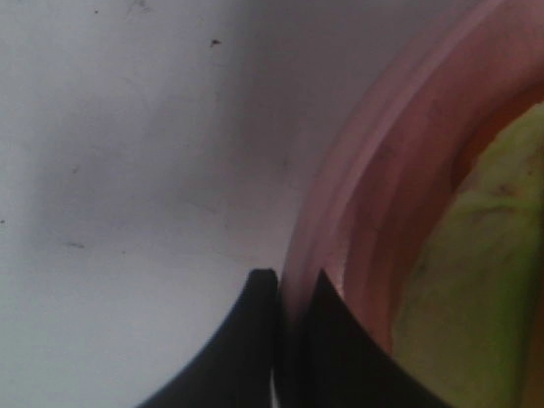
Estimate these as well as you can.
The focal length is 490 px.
What's the distance from my viewpoint to pixel <270, 230> (inches)? 7.3
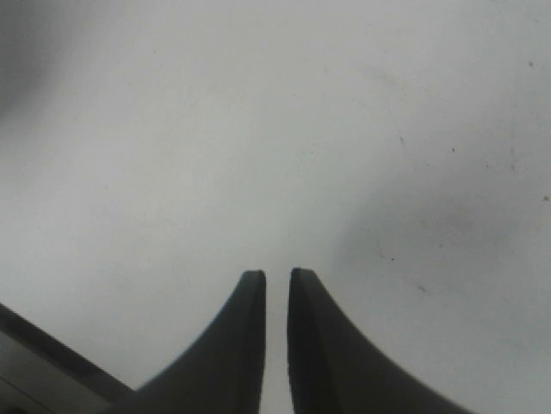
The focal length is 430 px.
What's the distance from my viewpoint to pixel <371, 368> (inches)? 2.8
